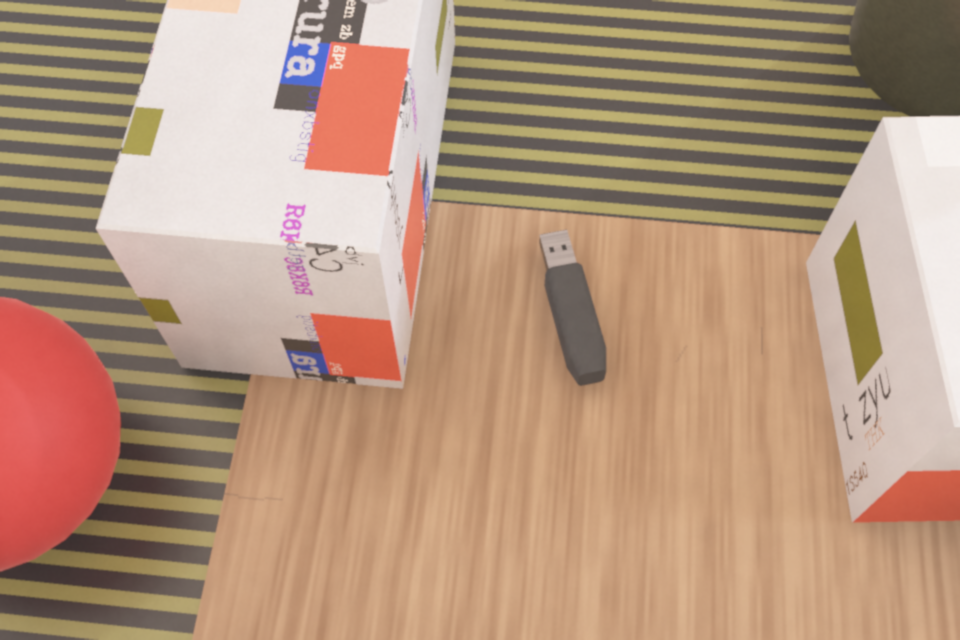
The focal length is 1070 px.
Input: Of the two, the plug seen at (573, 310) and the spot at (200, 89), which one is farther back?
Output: The plug seen at (573, 310).
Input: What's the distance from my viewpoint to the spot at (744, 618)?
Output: The camera is 263 mm from the spot at (744, 618).
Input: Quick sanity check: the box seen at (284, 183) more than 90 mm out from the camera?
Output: Yes
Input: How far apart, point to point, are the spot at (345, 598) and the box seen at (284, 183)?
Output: I get 104 mm.
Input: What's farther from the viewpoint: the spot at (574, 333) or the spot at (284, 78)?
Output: The spot at (574, 333) lies farther out.
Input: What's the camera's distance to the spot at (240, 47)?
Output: Somewhere near 250 mm.
